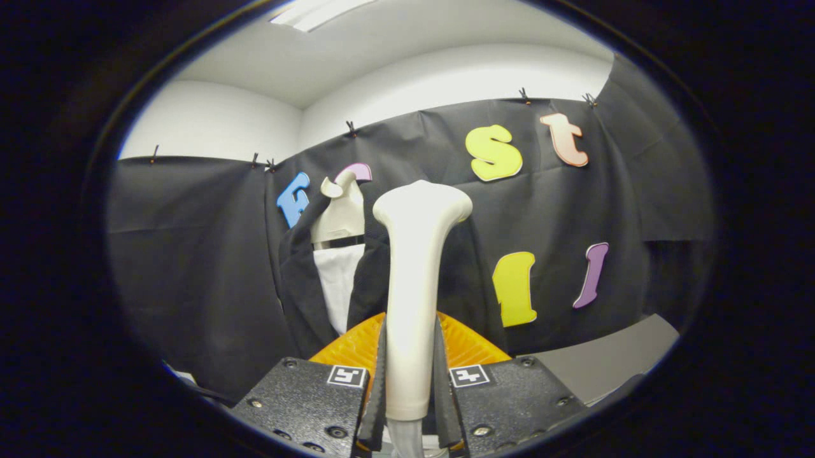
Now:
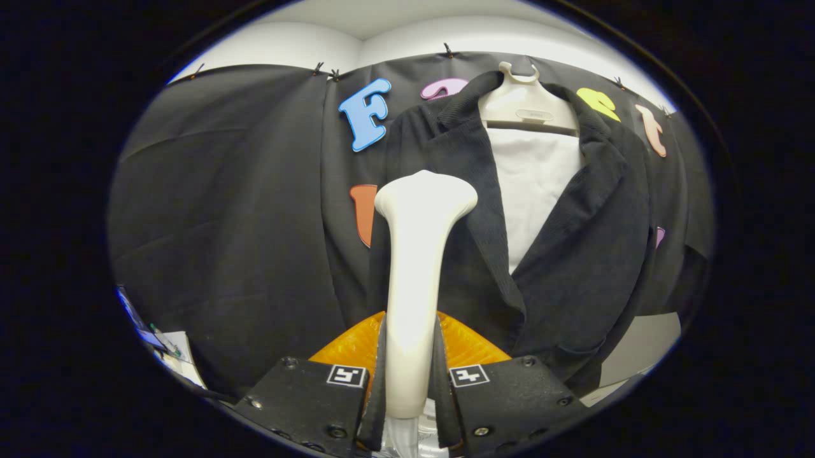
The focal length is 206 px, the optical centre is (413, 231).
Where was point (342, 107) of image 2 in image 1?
[279, 202]
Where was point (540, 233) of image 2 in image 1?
[348, 323]
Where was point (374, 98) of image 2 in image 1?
[299, 193]
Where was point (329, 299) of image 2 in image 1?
hidden
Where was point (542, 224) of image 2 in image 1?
[348, 317]
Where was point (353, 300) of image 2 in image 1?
hidden
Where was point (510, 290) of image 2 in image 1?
hidden
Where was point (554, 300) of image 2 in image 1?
hidden
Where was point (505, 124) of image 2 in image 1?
[327, 244]
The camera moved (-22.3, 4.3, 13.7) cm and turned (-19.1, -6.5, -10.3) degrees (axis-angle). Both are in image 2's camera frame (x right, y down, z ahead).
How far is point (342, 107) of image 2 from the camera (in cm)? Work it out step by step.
In image 1: (279, 202)
Lens distortion: too large to triangulate
Estimated depth ~ 73.6 cm
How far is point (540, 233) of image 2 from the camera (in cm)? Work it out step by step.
In image 1: (348, 323)
Lens distortion: too large to triangulate
Estimated depth ~ 19.0 cm
